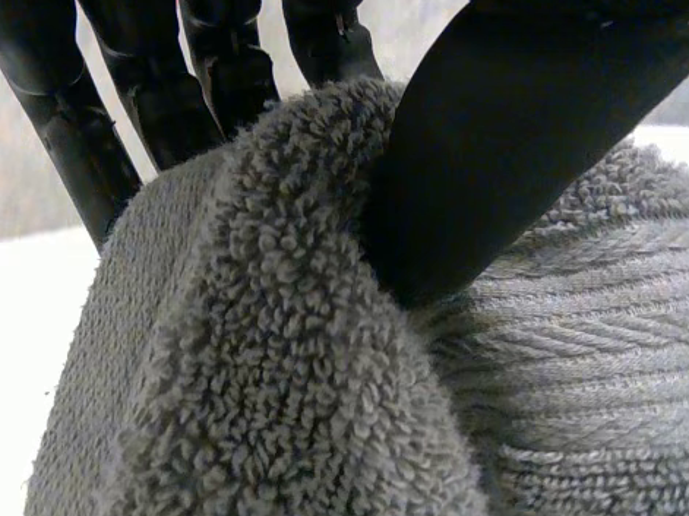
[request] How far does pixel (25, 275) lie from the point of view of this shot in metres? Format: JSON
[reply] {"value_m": 0.506}
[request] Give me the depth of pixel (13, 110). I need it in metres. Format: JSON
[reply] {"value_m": 0.549}
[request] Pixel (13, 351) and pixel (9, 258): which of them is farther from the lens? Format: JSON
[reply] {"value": "pixel (9, 258)"}
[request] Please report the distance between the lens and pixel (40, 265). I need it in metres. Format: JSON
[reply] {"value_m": 0.525}
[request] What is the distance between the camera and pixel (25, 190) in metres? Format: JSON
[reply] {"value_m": 0.578}
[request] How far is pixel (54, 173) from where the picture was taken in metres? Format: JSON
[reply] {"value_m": 0.584}
